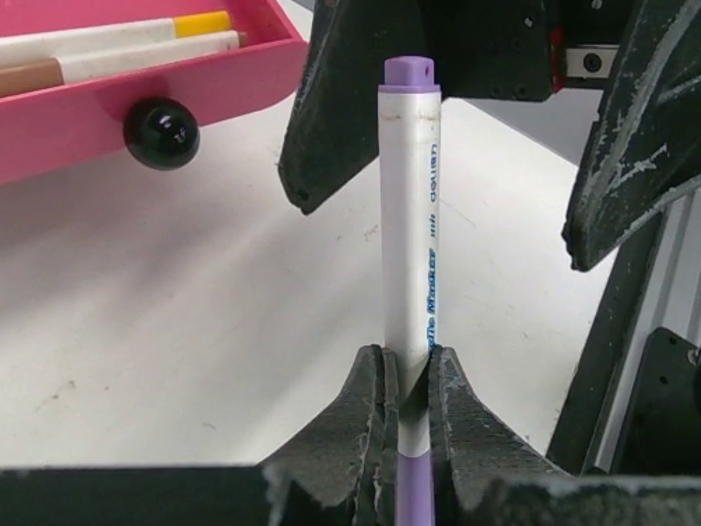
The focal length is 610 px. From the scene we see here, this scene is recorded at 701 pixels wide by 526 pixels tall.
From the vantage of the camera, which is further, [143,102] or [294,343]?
[294,343]

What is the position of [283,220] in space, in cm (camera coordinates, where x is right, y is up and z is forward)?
(-4.3, 2.8, 41.3)

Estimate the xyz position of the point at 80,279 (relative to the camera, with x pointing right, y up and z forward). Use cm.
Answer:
(-14.6, -0.9, 35.1)

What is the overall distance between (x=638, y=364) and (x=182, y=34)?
1.138 ft

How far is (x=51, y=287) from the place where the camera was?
344 millimetres

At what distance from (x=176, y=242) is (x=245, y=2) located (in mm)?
143

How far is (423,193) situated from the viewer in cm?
12.4

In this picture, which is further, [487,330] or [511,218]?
[511,218]

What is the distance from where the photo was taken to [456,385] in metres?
0.111

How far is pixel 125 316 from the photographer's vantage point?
0.342m

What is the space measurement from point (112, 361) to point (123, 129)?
0.407 feet

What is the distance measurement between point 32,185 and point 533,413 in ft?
1.082

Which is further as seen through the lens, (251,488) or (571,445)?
(571,445)

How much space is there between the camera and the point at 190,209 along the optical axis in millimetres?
400

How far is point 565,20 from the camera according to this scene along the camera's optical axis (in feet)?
0.607

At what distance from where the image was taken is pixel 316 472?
74mm

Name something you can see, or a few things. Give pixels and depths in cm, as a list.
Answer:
- marker [410,225]: 12.5 cm

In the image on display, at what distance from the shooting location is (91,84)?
0.242 m
